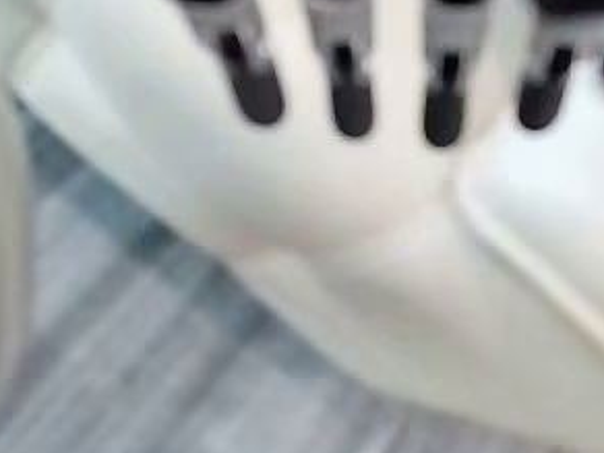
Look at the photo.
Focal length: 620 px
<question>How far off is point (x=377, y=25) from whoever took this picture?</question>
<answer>Somewhere near 29.7 centimeters.</answer>
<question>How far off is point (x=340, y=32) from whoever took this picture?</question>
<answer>Somewhere near 11.5 centimeters.</answer>
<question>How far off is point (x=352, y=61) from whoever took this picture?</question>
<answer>Somewhere near 13.0 centimeters.</answer>
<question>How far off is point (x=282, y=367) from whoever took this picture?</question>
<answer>Somewhere near 68.8 centimeters.</answer>
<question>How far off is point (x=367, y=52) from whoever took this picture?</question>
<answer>Somewhere near 14.0 centimeters.</answer>
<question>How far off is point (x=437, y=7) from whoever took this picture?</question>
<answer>Somewhere near 10.5 centimeters.</answer>
